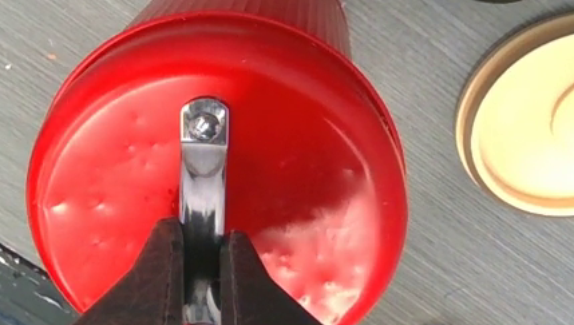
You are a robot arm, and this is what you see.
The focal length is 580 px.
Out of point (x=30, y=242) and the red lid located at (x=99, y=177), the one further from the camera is point (x=30, y=242).
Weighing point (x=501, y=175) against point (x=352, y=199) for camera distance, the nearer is point (x=352, y=199).
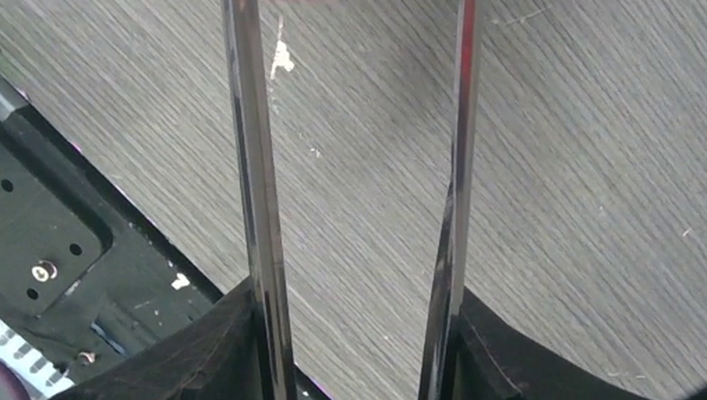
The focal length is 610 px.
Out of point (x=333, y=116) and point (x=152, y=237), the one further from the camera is point (x=152, y=237).
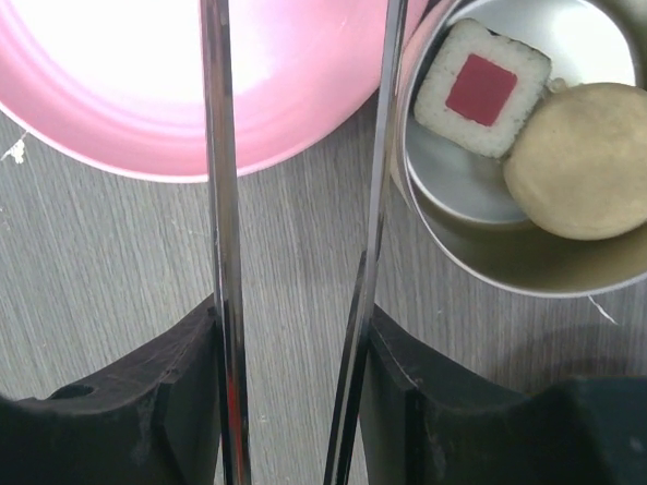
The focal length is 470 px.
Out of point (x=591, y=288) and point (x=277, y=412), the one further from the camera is point (x=277, y=412).
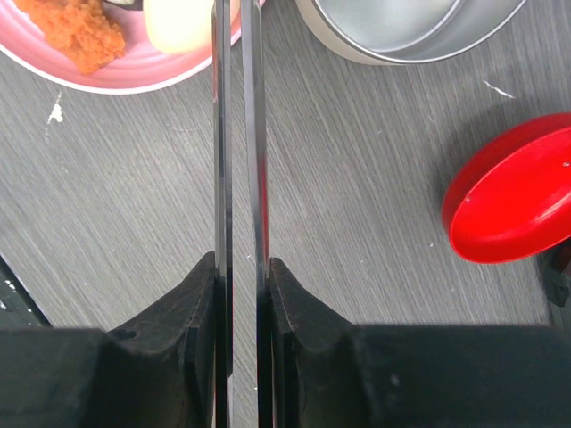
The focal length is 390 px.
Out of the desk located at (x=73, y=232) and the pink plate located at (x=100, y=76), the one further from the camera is the desk.
